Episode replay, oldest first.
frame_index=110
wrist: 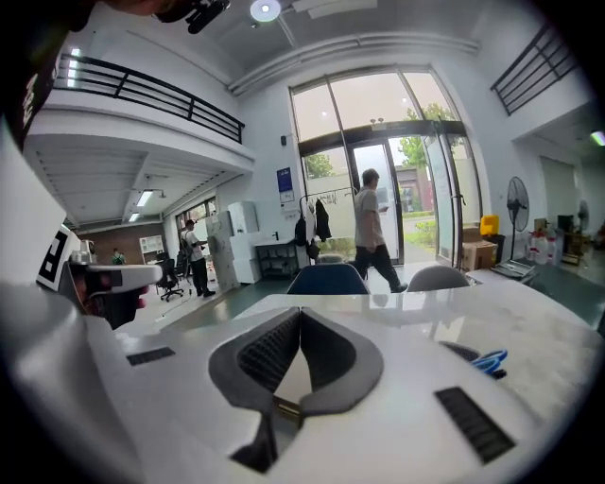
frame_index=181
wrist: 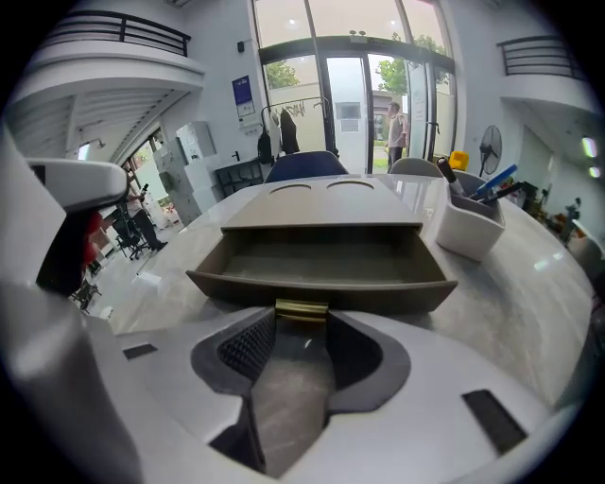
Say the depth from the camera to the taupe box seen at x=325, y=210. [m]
around 0.15 m
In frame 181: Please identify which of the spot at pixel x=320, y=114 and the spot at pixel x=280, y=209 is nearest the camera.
the spot at pixel x=280, y=209
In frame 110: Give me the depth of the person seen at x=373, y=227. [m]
around 1.34 m
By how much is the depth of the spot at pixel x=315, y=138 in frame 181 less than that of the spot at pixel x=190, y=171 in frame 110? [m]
0.38 m
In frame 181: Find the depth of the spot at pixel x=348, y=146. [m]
around 2.17 m
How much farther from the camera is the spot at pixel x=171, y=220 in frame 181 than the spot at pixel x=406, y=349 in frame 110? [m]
2.45 m
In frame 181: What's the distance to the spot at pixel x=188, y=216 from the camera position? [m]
around 2.51 m
